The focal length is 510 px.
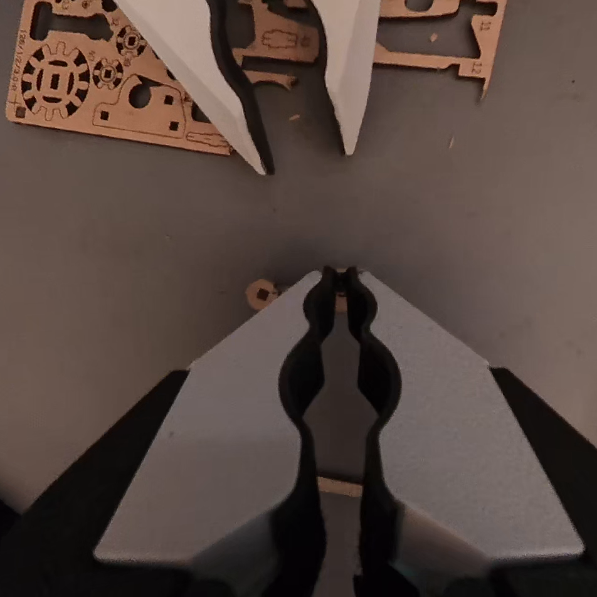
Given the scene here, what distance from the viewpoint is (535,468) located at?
0.072 m

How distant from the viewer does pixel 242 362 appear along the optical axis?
99 mm

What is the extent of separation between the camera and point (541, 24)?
156 millimetres

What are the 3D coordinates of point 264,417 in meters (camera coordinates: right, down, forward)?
(-0.005, 0.020, 0.085)

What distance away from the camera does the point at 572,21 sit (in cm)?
15.3

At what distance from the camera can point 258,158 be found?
0.521ft

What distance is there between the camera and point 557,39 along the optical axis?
0.504ft

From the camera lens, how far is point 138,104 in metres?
0.203

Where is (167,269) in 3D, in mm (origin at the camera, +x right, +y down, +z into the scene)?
(-45, -10, 189)

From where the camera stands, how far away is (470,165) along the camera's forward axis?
0.515 ft

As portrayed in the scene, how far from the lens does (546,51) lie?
154mm

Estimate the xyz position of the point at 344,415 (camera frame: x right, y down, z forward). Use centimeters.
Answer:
(1.6, 3.8, 15.8)
